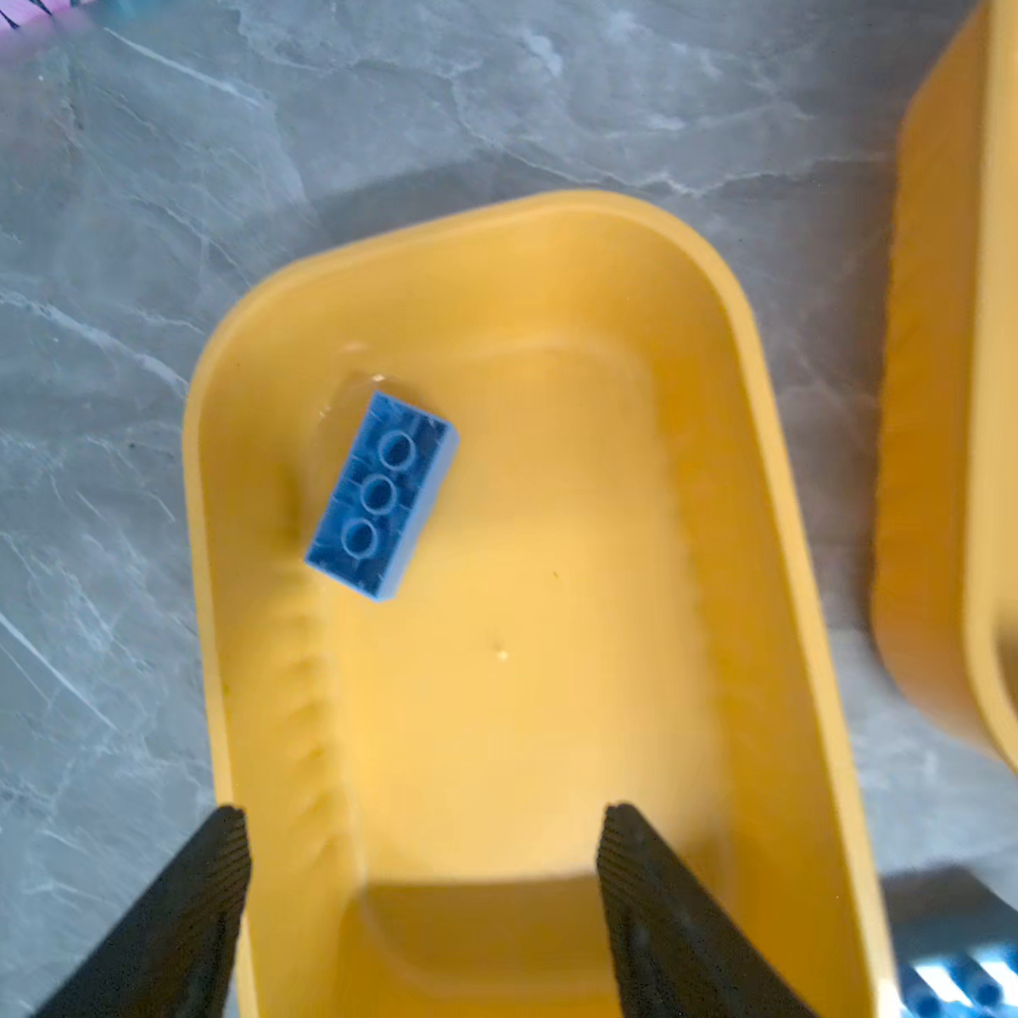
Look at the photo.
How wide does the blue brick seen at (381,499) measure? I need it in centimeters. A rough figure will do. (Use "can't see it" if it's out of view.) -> about 3 cm
